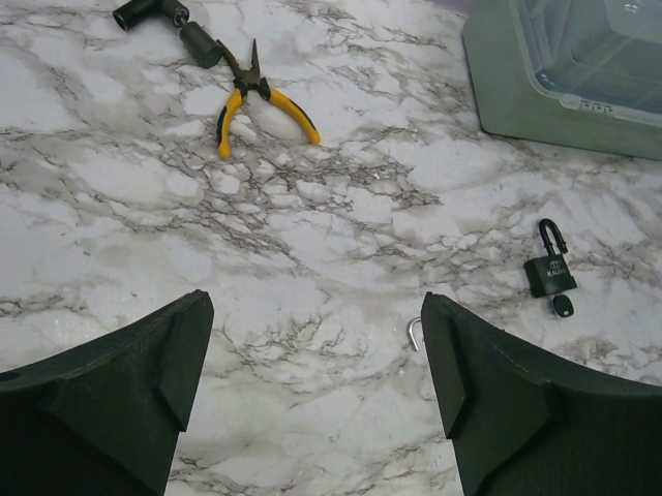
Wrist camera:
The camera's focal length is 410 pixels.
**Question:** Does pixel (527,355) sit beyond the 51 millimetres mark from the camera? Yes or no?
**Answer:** yes

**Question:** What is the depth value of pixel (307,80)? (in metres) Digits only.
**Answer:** 0.487

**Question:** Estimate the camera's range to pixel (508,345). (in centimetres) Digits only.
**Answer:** 9.3

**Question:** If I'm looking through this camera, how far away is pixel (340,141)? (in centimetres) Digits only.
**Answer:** 47.8

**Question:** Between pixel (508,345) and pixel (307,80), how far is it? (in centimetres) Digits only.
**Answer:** 46.2

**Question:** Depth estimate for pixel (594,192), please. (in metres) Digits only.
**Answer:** 0.607

